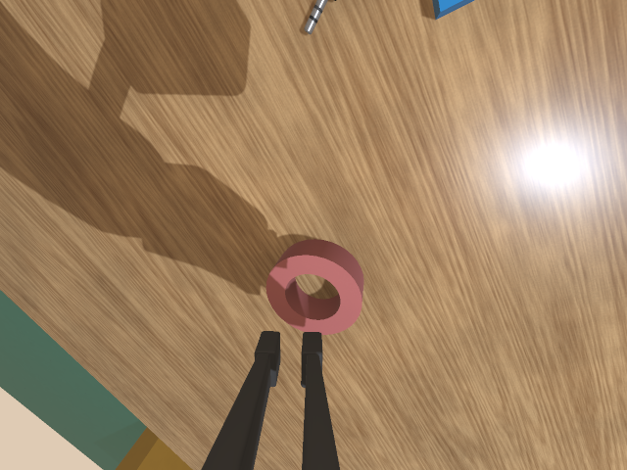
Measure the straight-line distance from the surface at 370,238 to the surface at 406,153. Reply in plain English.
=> The distance is about 0.047 meters.
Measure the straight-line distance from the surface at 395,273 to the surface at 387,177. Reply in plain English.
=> The distance is about 0.056 meters.
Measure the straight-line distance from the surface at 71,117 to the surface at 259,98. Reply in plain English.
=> The distance is about 0.123 meters.
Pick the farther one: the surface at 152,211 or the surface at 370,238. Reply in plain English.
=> Probably the surface at 152,211.
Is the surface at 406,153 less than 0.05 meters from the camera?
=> no
